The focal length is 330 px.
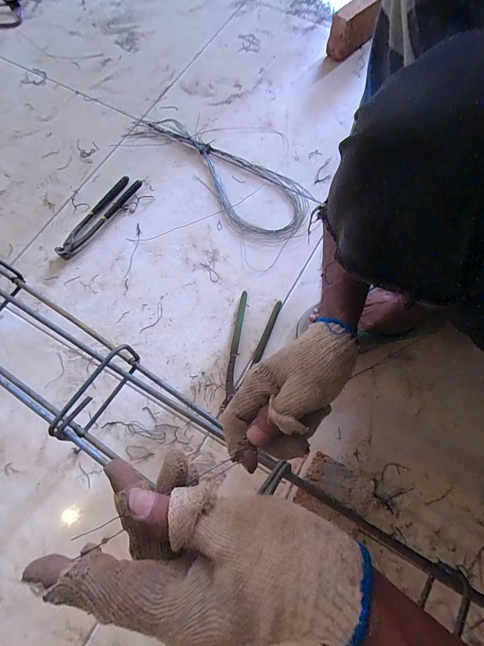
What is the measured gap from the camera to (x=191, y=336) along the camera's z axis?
1.941 ft

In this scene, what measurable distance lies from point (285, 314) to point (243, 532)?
1.486 ft

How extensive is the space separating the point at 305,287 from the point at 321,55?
620 millimetres

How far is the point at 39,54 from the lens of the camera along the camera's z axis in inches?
29.47

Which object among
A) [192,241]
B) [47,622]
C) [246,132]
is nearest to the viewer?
[47,622]

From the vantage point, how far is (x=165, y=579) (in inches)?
6.68

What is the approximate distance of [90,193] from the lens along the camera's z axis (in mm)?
684

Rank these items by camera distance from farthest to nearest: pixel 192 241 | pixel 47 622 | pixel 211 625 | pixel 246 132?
pixel 246 132
pixel 192 241
pixel 47 622
pixel 211 625

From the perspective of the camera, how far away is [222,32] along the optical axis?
85.4 cm

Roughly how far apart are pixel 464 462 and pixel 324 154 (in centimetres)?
64.2

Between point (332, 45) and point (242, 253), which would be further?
point (332, 45)

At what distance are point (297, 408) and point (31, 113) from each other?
871 millimetres

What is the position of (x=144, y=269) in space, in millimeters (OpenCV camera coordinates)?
(-189, -103, 633)

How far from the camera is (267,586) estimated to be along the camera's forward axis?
0.544 ft

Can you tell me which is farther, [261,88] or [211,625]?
[261,88]

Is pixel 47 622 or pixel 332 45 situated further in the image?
pixel 332 45

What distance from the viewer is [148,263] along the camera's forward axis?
0.639 metres

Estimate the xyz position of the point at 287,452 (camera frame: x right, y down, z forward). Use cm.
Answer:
(3.9, 11.1, 28.0)

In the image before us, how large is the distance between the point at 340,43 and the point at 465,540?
1.013 meters

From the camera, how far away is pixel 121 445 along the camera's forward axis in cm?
53.2

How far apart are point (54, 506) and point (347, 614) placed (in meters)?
0.492

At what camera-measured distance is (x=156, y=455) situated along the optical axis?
52.8cm

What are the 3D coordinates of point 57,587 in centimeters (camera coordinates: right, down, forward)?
(-9.0, 12.9, 15.9)
